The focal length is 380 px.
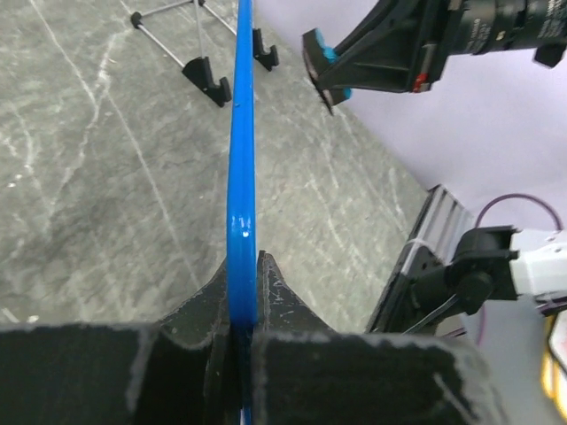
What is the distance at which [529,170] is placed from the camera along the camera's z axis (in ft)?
2.18

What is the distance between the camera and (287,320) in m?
0.08

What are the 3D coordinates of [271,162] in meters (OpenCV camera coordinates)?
(-0.017, -0.068, 0.524)

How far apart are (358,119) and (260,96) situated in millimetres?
215

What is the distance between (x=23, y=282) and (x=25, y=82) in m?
0.21

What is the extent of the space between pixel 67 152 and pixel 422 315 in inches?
18.48

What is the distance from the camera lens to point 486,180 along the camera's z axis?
0.71 m

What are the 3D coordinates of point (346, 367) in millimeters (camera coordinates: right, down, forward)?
(5, 13, 32)

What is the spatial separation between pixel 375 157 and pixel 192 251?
0.41 metres

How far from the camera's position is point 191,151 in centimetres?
45.5

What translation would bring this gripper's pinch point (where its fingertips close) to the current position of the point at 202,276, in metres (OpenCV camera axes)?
(-0.071, 0.047, 0.236)

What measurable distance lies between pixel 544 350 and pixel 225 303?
0.77m

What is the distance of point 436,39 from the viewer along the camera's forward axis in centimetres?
31.0

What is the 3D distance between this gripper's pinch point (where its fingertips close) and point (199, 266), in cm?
25.4

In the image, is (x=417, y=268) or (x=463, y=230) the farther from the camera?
(x=463, y=230)

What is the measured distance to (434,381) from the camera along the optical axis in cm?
3.2

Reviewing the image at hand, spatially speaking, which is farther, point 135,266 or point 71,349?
point 135,266

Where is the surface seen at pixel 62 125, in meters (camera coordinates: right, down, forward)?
(-0.225, -0.089, 0.379)

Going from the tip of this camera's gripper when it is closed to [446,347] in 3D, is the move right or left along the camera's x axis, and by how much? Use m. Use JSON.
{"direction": "right", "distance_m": 0.025}

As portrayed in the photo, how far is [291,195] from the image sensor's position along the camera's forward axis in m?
0.51

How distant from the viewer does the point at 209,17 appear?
0.61 metres

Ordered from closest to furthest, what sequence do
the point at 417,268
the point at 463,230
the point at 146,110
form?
the point at 146,110, the point at 417,268, the point at 463,230

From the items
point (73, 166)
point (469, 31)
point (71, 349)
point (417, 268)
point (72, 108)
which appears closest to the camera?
point (71, 349)

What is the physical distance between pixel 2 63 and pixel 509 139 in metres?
0.72

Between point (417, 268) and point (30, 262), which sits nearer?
point (30, 262)

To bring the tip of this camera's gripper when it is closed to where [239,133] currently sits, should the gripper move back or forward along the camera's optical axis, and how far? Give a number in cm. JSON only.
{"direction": "back", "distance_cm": 5.4}

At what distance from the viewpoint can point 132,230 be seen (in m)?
0.37
